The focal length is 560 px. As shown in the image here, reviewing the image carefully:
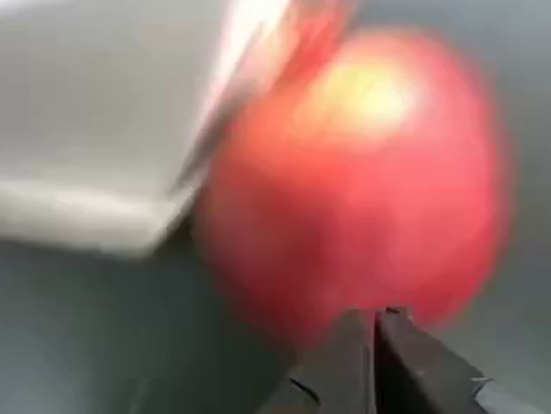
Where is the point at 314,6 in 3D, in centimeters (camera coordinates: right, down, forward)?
(1.5, -7.4, 21.2)

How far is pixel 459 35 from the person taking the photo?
21.0cm

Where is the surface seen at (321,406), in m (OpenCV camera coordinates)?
(0.006, 0.024, 0.066)

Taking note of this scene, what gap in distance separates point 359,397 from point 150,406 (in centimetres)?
11.3

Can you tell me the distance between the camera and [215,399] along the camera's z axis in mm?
165

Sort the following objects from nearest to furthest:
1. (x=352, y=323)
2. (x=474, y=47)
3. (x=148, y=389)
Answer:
1. (x=352, y=323)
2. (x=148, y=389)
3. (x=474, y=47)

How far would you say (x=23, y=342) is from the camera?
174 mm

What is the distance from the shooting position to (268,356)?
172mm

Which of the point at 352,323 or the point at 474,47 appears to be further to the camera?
the point at 474,47

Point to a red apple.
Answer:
[357,196]

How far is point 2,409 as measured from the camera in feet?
0.552

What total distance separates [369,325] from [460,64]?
0.469 ft

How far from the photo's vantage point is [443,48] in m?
0.208

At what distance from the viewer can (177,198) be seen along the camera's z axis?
17.5cm

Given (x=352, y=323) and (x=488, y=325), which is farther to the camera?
(x=488, y=325)

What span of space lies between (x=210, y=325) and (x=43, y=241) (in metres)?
0.060

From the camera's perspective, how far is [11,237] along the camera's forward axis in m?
0.184
